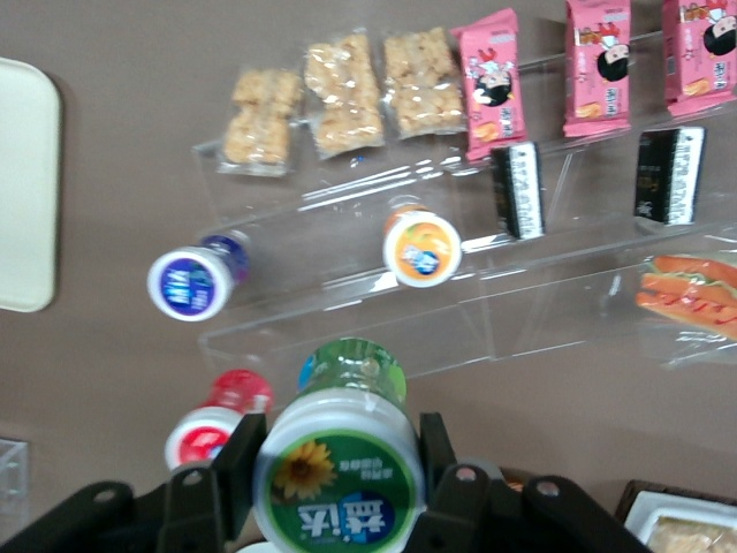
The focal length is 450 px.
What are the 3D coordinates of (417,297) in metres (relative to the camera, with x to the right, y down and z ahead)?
(0.050, 0.023, 0.508)

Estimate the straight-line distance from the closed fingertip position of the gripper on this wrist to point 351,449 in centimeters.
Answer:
2.2

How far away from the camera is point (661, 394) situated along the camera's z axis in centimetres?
54.1

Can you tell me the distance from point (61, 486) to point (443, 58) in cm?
69.0

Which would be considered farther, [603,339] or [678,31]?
[603,339]

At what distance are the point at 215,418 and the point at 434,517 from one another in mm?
248

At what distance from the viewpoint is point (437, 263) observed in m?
0.33

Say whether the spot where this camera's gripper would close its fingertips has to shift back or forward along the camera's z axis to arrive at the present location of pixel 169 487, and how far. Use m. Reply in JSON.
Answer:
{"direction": "back", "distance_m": 0.054}

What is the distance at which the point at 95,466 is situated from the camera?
0.56 meters

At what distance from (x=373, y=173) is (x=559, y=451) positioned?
1.363 feet

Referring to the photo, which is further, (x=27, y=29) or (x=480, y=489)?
(x=27, y=29)

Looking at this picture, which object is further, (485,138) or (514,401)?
(514,401)

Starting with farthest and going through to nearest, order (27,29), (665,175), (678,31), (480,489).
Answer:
(27,29) > (678,31) > (665,175) > (480,489)

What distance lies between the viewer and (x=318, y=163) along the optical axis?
18.63 inches

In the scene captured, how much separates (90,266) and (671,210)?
1.906 ft

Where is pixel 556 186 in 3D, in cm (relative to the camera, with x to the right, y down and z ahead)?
(19.8, -9.9, 47.9)

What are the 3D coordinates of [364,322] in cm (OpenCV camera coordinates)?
(-1.1, 5.2, 51.5)

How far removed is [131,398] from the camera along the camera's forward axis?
54.1 centimetres

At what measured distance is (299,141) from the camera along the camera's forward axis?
46.4 centimetres

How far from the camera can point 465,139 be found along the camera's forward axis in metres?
0.46

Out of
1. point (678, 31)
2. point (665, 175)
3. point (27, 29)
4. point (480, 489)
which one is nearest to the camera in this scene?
point (480, 489)

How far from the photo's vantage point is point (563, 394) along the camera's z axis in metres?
0.54

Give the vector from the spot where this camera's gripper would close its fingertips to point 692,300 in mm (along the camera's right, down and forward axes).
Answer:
(238, -37, 159)

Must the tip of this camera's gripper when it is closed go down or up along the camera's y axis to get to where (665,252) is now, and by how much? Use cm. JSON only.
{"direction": "up", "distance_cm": 7.2}

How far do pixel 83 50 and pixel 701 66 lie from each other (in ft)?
1.95

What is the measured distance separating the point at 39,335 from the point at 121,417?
0.14m

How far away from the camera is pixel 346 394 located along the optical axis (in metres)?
0.14
